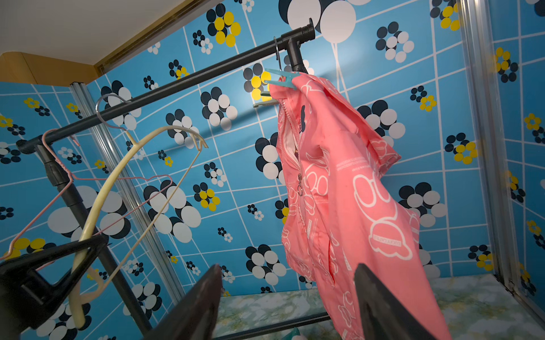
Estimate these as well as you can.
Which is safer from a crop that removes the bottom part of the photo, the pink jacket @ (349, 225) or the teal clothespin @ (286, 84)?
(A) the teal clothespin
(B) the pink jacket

A

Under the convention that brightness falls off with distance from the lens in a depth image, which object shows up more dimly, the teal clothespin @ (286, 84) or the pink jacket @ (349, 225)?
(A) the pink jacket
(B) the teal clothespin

B

